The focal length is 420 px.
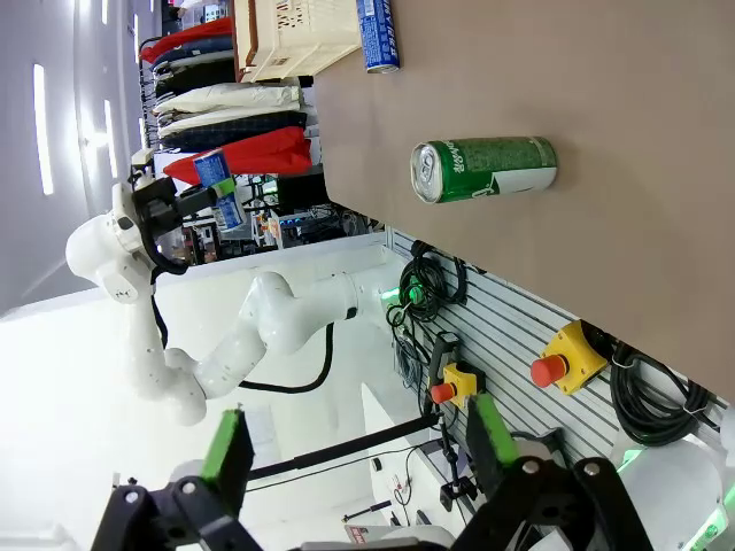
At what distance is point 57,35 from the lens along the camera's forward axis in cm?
264.2

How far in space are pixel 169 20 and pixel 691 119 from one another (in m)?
9.907

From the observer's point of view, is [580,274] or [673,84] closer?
[673,84]

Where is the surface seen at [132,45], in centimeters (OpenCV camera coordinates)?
(-422.5, -429.8, 570.4)

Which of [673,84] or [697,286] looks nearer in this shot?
[673,84]

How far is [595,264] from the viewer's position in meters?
0.333

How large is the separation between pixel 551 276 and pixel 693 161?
19.8cm

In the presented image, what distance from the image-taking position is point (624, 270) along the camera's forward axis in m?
0.302

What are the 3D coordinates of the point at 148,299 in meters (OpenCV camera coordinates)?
(-0.402, 0.029, 0.689)

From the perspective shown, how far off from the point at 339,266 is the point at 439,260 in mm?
1416

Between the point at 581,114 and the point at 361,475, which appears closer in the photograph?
the point at 581,114

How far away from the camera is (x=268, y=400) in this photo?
2.069 metres

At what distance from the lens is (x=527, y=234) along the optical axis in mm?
416

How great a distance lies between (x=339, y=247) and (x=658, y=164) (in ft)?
6.889

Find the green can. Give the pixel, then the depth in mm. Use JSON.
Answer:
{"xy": [485, 169], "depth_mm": 323}

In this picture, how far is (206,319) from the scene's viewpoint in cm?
197.6

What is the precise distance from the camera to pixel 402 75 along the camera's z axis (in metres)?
0.577

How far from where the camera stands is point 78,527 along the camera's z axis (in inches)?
71.94
